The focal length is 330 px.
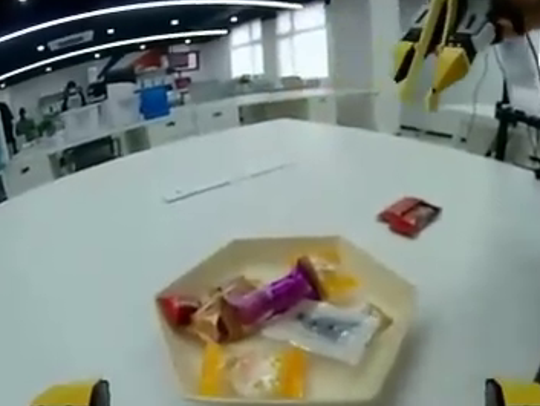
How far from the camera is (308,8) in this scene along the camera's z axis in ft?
17.355

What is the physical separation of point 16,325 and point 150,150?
89.2 centimetres

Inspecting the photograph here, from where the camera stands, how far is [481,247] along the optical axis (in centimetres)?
34.5

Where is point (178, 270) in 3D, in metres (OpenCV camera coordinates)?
(-0.108, 0.076, 0.362)

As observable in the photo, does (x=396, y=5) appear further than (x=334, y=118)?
Yes

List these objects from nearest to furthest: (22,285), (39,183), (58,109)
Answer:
(22,285)
(39,183)
(58,109)

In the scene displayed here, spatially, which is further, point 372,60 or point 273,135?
point 372,60

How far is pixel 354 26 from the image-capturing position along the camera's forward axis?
409.5 centimetres

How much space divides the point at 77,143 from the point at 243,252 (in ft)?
7.427

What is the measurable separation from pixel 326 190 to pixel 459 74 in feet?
1.106

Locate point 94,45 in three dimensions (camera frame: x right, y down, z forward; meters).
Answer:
(-3.621, -3.365, 5.392)

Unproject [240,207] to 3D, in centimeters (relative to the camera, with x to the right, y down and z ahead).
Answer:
(-4.7, 0.7, 52.2)

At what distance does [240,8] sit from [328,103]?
3.940 m

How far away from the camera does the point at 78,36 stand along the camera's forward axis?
4.821 metres

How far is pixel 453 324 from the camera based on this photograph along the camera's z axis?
9.35 inches

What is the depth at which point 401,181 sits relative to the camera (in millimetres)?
582

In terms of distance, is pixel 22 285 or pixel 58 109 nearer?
pixel 22 285

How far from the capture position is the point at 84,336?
262mm

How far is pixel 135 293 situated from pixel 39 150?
7.614ft

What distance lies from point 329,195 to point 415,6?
5162 millimetres

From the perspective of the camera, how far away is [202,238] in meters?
0.431

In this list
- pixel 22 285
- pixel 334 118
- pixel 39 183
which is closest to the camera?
pixel 22 285

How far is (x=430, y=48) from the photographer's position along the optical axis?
281 mm
